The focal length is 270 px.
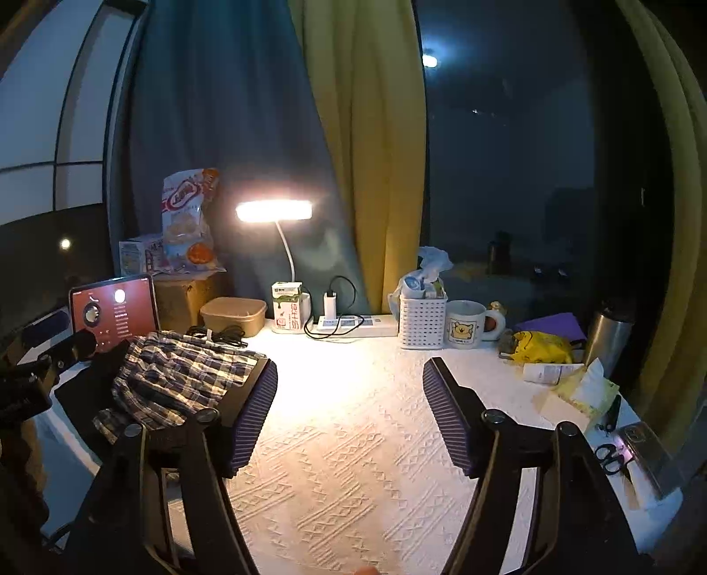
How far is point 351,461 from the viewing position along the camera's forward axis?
282 mm

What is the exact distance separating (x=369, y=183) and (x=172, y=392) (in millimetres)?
541

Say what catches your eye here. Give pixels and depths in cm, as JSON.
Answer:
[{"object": "lit lamp", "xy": [274, 210], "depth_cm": 52.5}]

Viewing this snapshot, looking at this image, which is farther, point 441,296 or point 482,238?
point 482,238

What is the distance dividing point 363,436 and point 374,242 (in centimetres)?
41.2

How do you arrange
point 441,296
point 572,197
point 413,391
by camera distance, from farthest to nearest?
point 572,197
point 441,296
point 413,391

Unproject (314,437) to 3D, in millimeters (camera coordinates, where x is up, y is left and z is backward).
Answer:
(-190, 43, -322)

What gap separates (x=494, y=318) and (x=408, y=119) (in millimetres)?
454

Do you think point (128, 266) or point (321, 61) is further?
point (128, 266)

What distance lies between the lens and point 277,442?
0.308 metres

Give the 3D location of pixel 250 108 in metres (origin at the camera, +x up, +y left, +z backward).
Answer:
(0.442, 0.233, -0.519)

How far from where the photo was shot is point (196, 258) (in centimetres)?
63.2

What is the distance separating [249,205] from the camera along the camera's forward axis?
1.662 ft

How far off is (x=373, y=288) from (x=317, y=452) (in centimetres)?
42.2

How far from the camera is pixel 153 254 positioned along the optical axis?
2.031 ft

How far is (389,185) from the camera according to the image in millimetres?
525

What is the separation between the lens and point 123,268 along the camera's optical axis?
608 mm

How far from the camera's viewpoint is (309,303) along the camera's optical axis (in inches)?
26.75
